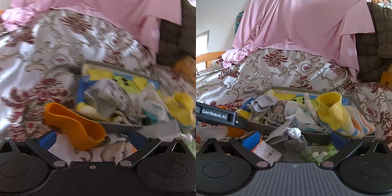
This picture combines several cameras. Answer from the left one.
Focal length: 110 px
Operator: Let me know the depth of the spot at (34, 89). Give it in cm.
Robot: It's about 21.5 centimetres away.
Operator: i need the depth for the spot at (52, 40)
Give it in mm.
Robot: That's 335 millimetres.
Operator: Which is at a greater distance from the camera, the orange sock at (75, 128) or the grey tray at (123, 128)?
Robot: Farther: the grey tray
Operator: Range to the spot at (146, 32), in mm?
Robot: Roughly 579 millimetres.
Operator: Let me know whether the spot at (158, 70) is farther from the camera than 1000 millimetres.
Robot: no
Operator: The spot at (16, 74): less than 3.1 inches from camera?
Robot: no
